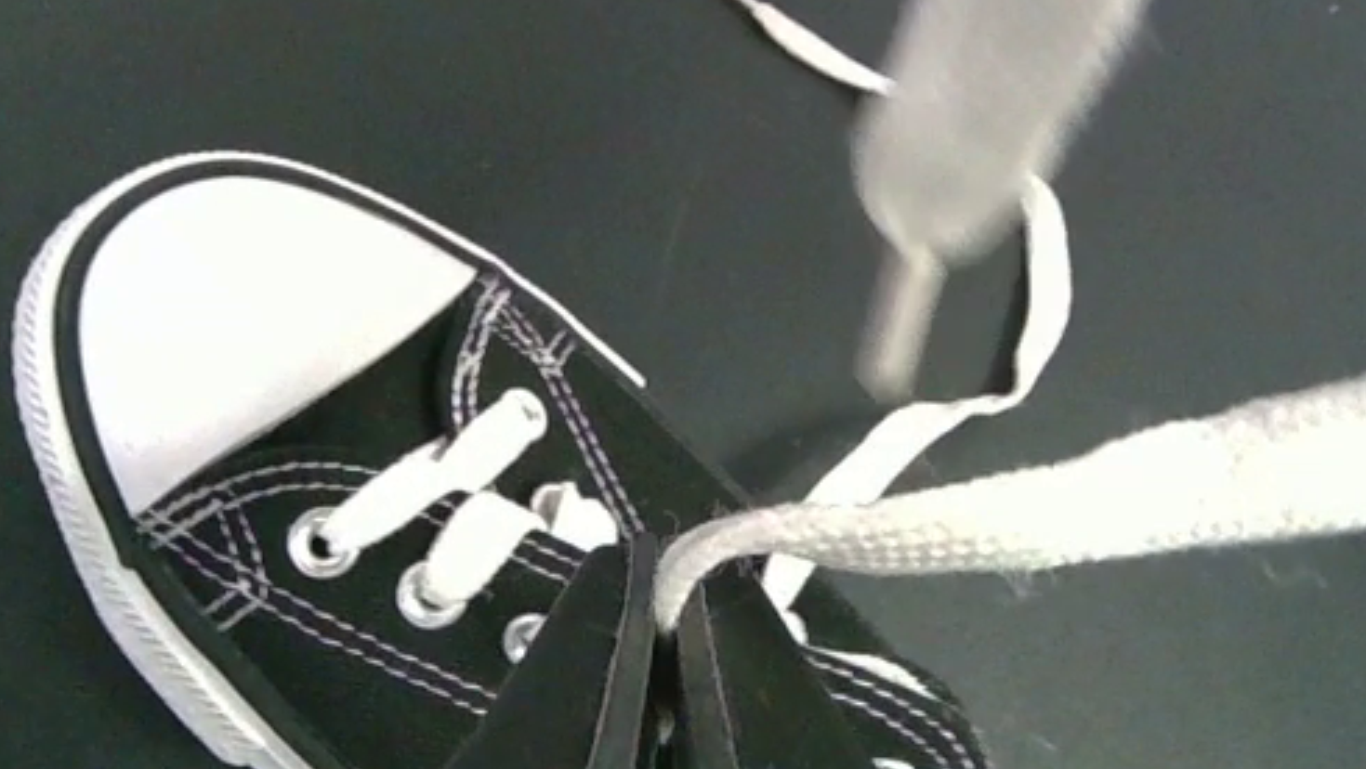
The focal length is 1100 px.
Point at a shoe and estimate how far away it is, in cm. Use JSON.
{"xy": [338, 455], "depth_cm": 15.9}
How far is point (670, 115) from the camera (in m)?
0.281
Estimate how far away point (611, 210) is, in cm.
25.7
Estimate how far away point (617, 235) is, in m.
0.253
